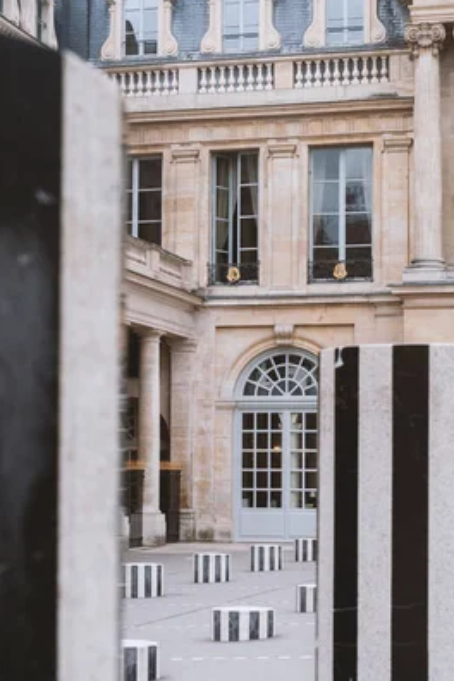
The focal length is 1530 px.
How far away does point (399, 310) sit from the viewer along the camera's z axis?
90.8 feet

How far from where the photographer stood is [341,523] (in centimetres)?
348

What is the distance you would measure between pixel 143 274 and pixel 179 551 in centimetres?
471

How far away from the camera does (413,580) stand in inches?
134

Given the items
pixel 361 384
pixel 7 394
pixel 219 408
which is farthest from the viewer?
pixel 219 408

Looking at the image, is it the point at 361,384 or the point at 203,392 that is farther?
the point at 203,392

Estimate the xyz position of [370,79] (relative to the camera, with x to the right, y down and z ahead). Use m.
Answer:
(2.64, -4.79, 28.47)

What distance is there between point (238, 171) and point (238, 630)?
18.4m

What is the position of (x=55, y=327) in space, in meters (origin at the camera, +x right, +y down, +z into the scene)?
(-0.17, -0.01, 1.51)

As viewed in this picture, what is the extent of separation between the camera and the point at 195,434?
28.6m

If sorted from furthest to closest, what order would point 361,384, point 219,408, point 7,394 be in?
1. point 219,408
2. point 361,384
3. point 7,394

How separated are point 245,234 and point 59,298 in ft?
91.2

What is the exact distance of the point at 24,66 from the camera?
1.50 m

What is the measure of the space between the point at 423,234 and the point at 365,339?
9.26 feet

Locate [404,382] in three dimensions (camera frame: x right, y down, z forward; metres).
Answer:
(0.40, 0.09, 3.41)

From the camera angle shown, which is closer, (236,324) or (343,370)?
(343,370)

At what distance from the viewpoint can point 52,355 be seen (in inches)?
58.9

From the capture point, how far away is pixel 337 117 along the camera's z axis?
28.5 metres

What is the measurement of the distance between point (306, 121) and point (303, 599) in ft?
51.3

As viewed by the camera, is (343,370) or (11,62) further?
(343,370)

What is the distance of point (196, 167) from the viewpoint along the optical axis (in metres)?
29.1

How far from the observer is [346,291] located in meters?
28.1

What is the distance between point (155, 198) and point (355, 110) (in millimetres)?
4206
